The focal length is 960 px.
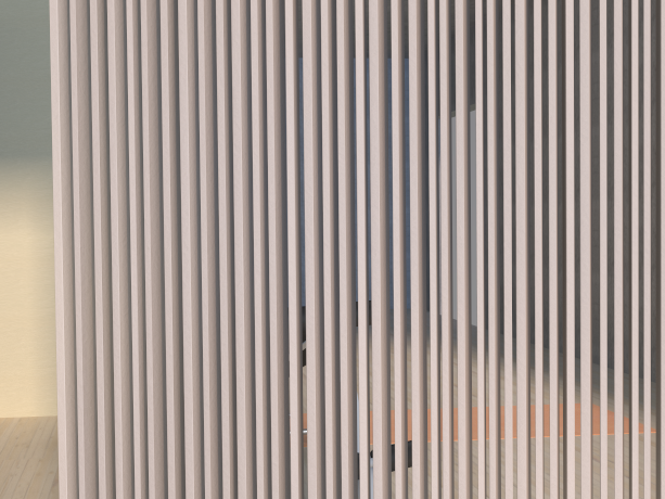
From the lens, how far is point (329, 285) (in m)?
1.63

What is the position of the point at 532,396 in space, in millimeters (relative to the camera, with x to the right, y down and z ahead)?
(1123, 832, 5561)

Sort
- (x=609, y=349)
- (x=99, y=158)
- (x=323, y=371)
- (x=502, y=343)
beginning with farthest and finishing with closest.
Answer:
(x=502, y=343)
(x=609, y=349)
(x=323, y=371)
(x=99, y=158)

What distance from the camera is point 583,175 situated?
1721 millimetres

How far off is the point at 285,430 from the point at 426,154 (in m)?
8.98

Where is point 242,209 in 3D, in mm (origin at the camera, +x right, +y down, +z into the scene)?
(-151, -66, 1600)

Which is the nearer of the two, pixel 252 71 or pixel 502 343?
pixel 252 71

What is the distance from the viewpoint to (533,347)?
759 cm

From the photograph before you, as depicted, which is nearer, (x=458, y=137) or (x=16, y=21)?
(x=458, y=137)

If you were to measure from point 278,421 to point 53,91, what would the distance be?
66 cm

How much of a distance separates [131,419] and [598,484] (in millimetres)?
2616

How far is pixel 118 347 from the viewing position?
1.57 meters

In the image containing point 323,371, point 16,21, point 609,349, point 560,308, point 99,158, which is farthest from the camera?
point 560,308

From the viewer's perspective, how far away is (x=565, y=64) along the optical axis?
1.71 m

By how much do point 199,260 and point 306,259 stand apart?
7.2 inches

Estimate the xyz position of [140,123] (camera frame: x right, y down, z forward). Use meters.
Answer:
(-0.32, -0.21, 1.59)

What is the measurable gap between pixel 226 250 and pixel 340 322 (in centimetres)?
23

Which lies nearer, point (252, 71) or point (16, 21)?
point (252, 71)

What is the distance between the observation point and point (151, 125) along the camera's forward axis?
5.17ft

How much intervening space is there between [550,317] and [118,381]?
754 millimetres

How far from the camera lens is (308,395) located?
5.37 feet

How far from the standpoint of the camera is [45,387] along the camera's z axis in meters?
4.96

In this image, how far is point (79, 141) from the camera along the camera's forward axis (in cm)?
155
